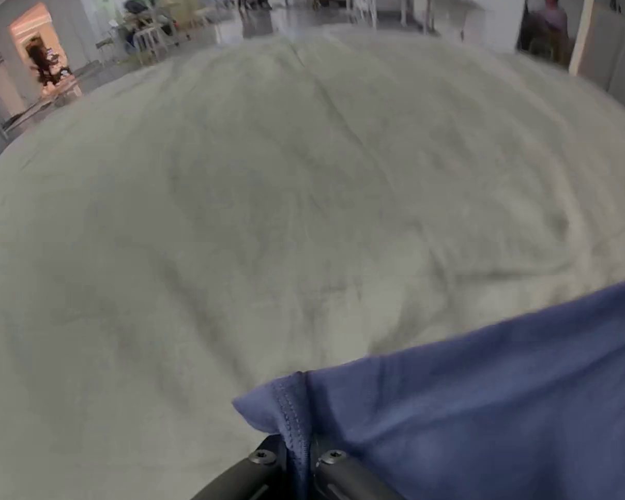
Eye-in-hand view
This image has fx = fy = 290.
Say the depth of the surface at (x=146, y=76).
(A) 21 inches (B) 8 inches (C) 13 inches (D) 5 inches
(A) 21 inches
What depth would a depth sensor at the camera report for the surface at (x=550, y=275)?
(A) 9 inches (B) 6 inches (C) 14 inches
(B) 6 inches
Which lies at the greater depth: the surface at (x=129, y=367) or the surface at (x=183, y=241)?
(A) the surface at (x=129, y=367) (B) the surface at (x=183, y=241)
(B) the surface at (x=183, y=241)
